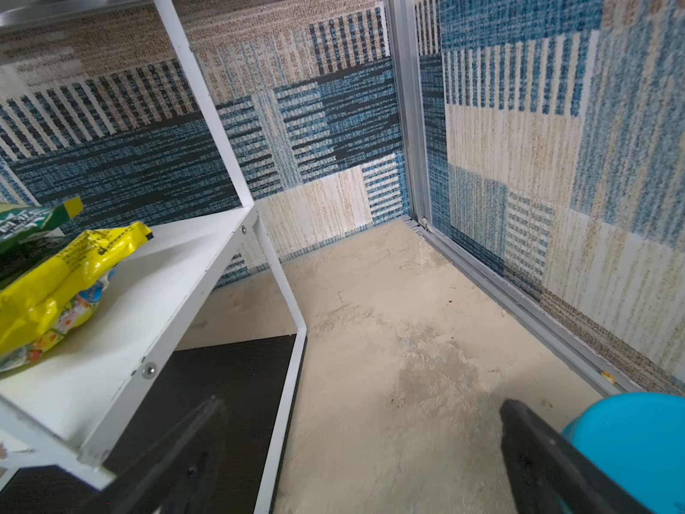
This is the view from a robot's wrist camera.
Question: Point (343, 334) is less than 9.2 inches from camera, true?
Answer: no

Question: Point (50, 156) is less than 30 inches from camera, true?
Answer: yes

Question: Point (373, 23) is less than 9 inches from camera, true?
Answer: no

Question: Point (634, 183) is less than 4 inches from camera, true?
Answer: no

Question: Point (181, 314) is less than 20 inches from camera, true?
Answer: yes

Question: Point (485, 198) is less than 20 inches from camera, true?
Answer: yes

